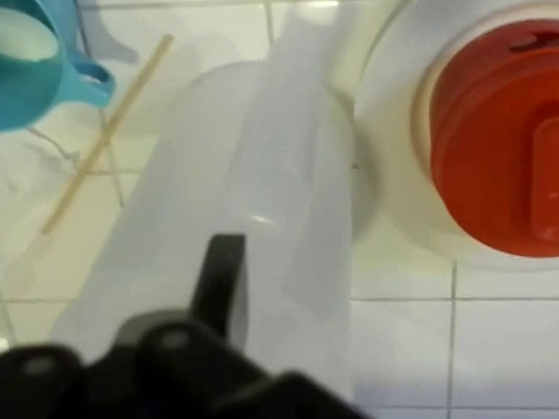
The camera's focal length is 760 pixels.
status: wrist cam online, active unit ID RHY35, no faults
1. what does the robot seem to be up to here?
It looks to be reaching toward or handling the translucent item, but the exact task isn't clear.
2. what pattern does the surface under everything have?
square tile grid with grout lines
3. Work out how far pixel 287,64 is from the point at 496,164. Round it.
14 cm
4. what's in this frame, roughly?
A wrist-camera view over white tiles, with a translucent whitish item in the middle, a red item on a white round piece at right, a blue cup and a thin wooden stick at left, and a dark gripper at the bottom.
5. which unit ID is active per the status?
RHY35
6. Along the viewing direction, how far away is the point at 496,164? Round it.
37 cm
7. Give me the depth of pixel 348,45. Round it.
44 cm
